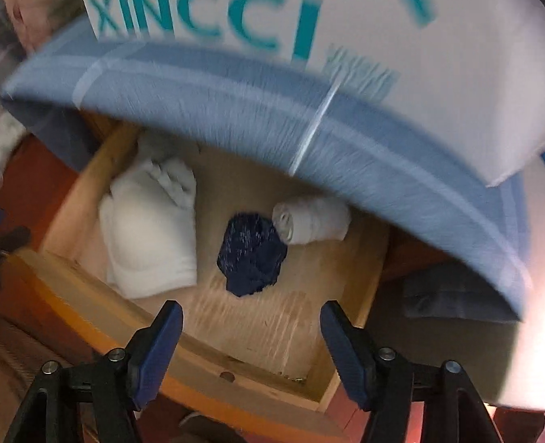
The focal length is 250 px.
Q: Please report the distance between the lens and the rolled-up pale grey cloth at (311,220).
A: roughly 27.8 cm
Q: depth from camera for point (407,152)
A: roughly 9.7 cm
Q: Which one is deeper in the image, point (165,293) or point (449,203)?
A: point (165,293)
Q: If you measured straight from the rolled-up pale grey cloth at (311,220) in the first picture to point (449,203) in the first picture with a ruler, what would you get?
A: roughly 19.0 cm
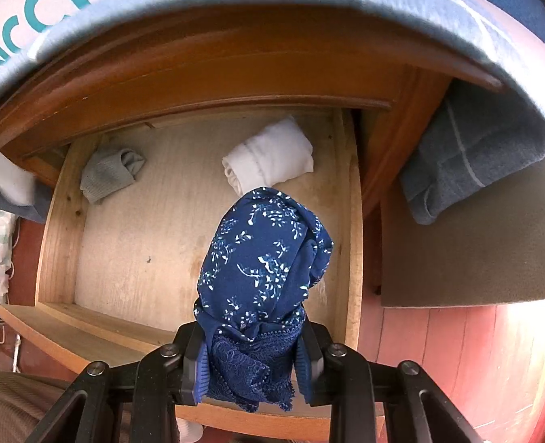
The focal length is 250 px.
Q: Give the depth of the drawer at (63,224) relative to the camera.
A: roughly 24.9 cm
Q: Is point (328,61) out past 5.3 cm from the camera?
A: yes
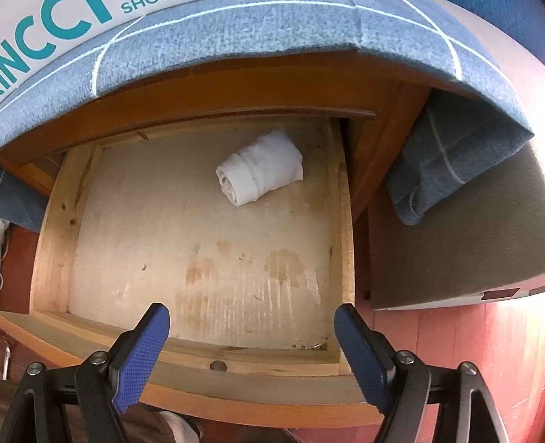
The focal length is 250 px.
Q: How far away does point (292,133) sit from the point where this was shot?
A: roughly 31.5 cm
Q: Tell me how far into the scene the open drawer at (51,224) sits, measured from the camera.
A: roughly 23.2 cm
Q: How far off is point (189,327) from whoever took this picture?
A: roughly 23.9 cm
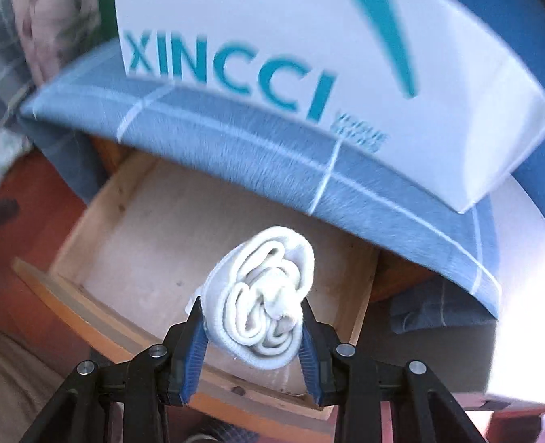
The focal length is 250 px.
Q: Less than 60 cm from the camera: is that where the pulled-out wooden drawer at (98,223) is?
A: yes
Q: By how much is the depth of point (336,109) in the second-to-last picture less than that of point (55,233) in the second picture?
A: 8.6 cm
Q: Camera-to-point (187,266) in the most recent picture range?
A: roughly 32.5 cm
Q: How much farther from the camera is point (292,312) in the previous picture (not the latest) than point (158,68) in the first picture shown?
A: 14.0 cm
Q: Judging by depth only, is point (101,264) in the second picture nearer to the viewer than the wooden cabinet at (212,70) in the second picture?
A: no
